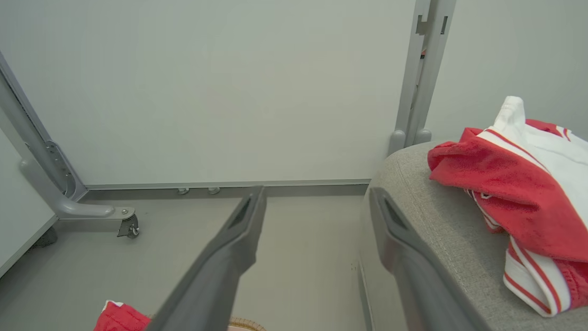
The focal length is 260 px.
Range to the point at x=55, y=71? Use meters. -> 0.606 m
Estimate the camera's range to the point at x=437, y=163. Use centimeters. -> 28.6 cm
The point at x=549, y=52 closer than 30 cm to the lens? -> no
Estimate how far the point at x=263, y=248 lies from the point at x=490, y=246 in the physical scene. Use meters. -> 0.508 m
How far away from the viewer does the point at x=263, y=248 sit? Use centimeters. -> 63.9 cm
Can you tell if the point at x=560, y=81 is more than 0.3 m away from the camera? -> yes
